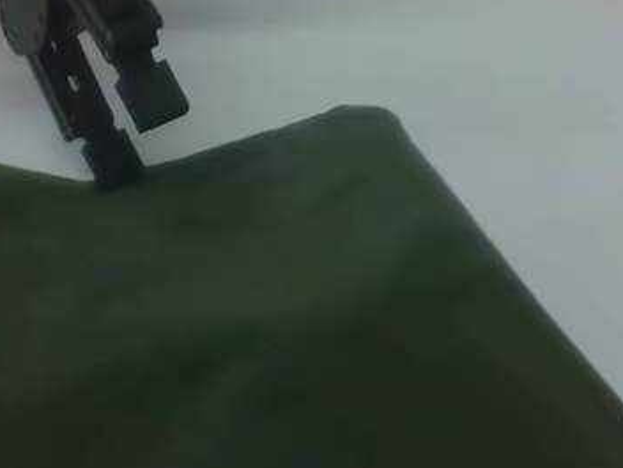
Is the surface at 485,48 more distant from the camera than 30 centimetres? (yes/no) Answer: yes
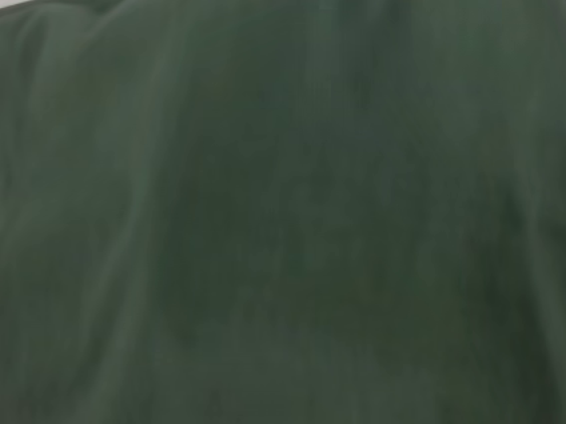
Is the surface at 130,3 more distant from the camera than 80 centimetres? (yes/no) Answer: no
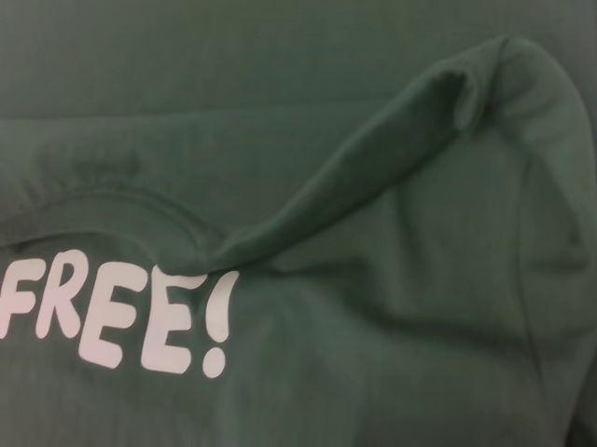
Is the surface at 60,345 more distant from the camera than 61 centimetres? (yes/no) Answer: no
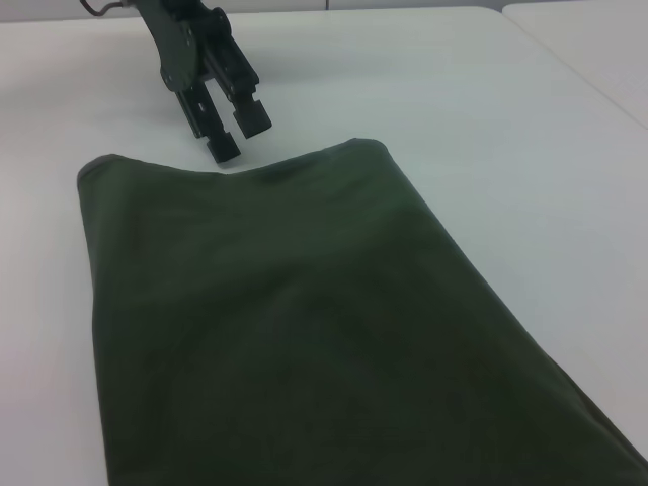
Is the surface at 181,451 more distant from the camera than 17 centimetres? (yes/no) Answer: yes
